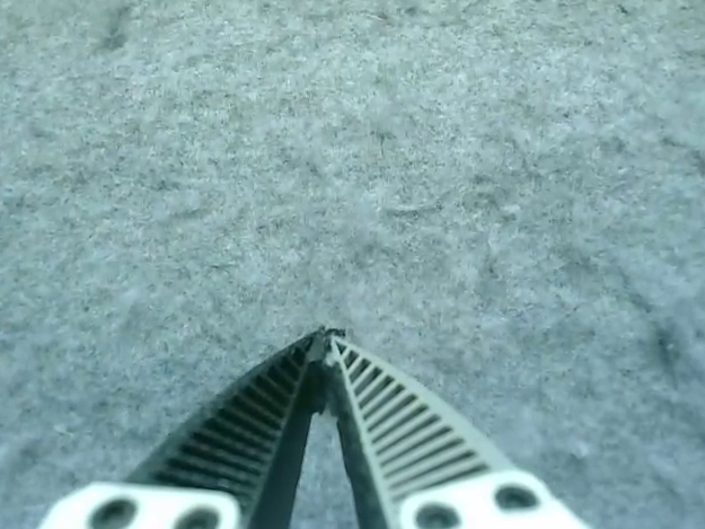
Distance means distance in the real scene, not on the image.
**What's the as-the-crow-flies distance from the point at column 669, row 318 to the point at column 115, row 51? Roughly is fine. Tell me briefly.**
Just about 24cm.

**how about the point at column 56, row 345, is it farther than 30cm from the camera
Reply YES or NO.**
NO.

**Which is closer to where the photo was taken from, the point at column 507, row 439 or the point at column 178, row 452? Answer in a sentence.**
Pretty sure it's the point at column 178, row 452.

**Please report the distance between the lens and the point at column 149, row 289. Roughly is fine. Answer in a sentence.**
It's roughly 18cm from the lens.

